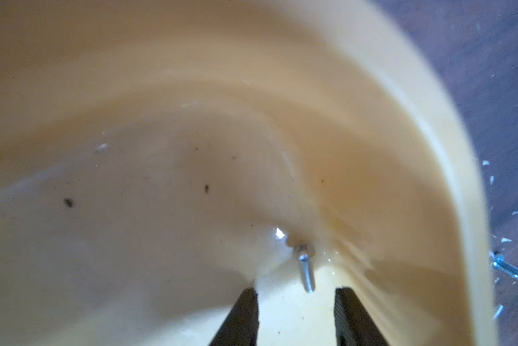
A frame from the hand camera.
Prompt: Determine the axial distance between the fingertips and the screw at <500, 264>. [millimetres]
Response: 46 millimetres

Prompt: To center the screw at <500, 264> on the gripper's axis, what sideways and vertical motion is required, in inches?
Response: Right 5.4 inches, down 1.3 inches

